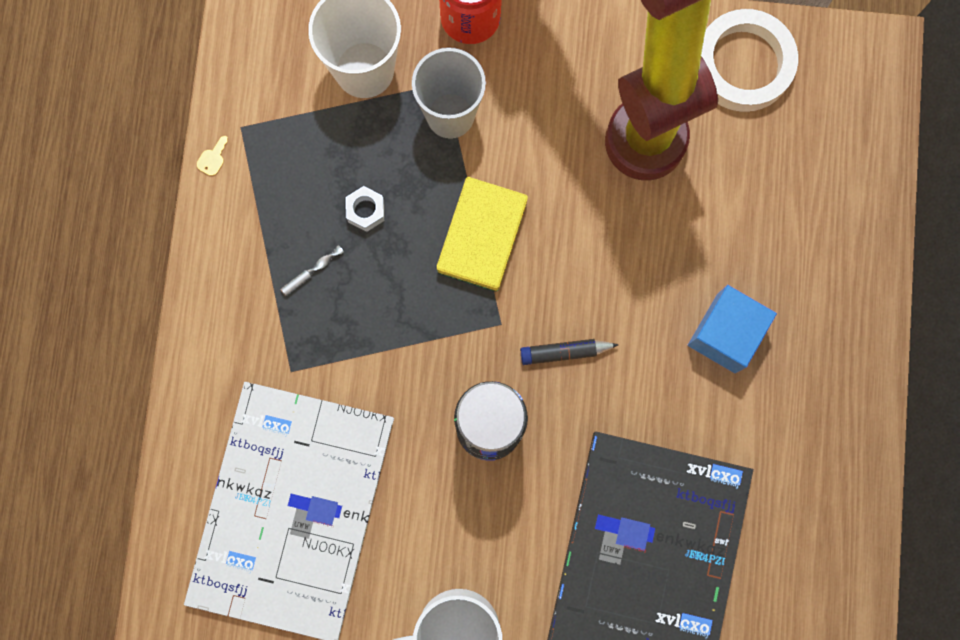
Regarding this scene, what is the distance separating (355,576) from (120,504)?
818 mm

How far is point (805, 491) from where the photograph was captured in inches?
49.31

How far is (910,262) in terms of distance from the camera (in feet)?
4.235

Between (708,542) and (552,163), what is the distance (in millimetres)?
431

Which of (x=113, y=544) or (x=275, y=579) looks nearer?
(x=275, y=579)

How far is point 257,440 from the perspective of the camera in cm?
124.4

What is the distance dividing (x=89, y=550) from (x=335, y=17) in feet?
3.460

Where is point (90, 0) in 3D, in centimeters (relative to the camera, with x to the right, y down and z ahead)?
(-66.3, -54.3, 205.4)

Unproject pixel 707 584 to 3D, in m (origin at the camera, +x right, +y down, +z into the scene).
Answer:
(0.229, 0.266, 1.215)

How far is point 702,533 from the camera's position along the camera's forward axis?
1.223 m

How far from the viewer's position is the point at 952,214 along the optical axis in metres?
1.191

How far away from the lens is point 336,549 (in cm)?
122.7

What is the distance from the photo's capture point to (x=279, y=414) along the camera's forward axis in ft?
4.094

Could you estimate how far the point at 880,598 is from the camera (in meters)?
1.236

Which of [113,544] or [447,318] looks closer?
[447,318]

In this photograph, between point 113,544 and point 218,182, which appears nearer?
point 218,182

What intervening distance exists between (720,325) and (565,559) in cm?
28.6
